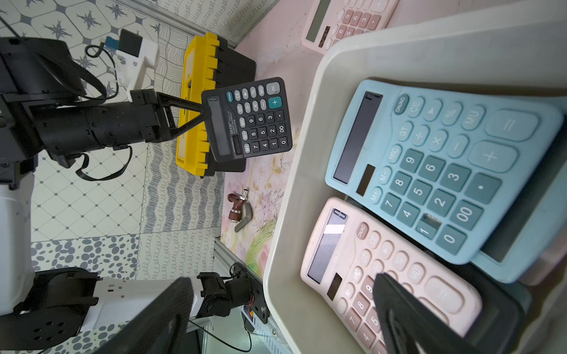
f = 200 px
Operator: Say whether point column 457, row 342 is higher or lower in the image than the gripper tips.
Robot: lower
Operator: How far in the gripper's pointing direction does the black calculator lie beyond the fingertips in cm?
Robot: 28.5 centimetres
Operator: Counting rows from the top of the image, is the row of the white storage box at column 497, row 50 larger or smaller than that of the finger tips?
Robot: smaller
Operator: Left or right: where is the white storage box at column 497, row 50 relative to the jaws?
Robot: right
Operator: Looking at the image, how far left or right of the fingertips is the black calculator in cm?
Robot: 5.9 centimetres to the left
